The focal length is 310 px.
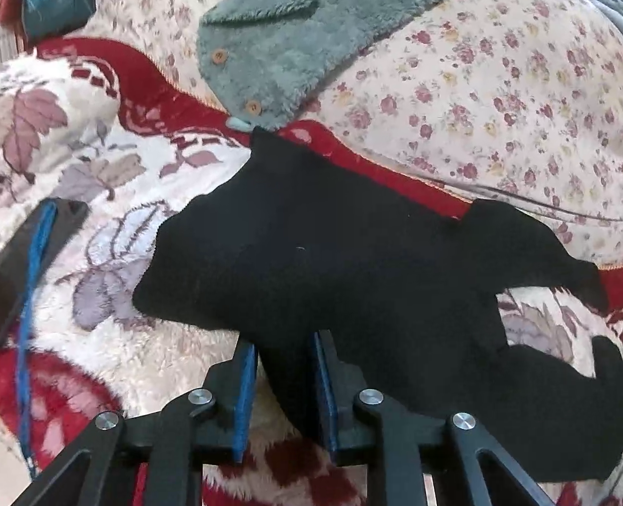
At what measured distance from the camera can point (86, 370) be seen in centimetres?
14.1

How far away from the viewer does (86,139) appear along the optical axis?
319 millimetres

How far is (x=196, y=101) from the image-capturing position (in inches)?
17.42

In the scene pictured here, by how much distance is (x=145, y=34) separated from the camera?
0.422 m

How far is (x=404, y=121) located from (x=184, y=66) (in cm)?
37.8

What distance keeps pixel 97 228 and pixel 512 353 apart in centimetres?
36.8

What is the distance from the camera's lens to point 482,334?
21.9cm

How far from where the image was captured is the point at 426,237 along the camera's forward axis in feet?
0.915

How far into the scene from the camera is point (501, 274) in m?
0.277

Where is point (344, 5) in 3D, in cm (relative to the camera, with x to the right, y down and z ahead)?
(6.1, -39.0, 36.6)

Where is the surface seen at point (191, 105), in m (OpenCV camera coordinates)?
(-0.191, -0.245, 0.437)

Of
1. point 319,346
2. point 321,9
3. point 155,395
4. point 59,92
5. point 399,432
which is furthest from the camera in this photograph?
point 321,9

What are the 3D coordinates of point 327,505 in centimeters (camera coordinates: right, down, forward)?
(1.2, 13.8, 12.7)

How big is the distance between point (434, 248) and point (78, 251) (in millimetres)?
310

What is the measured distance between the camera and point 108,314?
166mm

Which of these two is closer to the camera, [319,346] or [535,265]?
[319,346]

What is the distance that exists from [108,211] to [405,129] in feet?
1.309

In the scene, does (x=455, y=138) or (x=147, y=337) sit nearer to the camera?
(x=147, y=337)

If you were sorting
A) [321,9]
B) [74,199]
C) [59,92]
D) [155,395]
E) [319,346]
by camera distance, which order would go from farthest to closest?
[321,9]
[59,92]
[74,199]
[155,395]
[319,346]

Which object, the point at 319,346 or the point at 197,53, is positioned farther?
the point at 197,53

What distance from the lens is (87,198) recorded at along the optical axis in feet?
0.781

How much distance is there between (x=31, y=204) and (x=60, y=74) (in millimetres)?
226

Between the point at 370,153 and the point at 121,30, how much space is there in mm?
576
